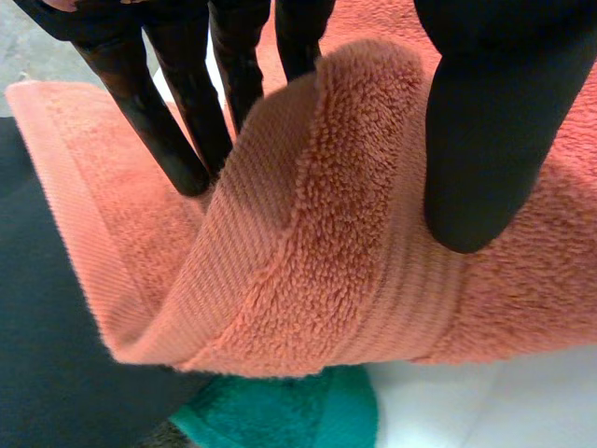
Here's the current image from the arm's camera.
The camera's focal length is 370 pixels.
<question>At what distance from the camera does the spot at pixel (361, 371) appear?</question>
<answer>Approximately 0.140 m</answer>
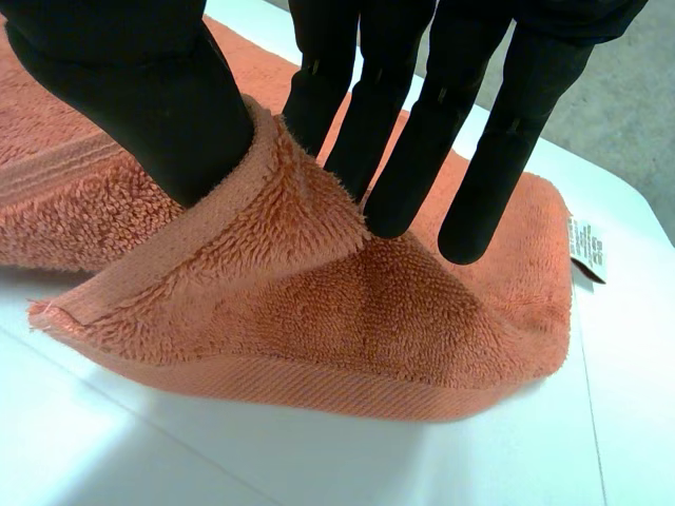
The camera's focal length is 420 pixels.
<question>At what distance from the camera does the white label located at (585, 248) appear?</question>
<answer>Approximately 0.297 m</answer>
